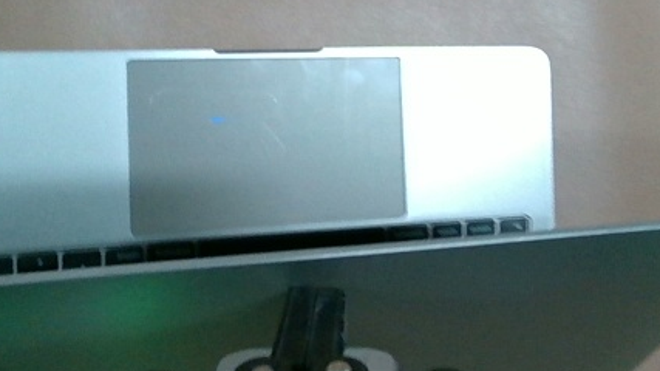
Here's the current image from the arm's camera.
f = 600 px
Distance, the lid at x=597, y=309 to the trackpad at x=265, y=144?
[1] 16.7 cm [2] 10.8 cm [3] 6.9 cm
-> [1]
20 cm wide hole, the trackpad pass or not
[1] Yes [2] No
-> [1]
Which object has the greater depth, the lid or the trackpad?
[1] the trackpad [2] the lid
-> [1]
What is the longest measurement of the trackpad?
[1] 6.7 cm [2] 13.5 cm
-> [2]
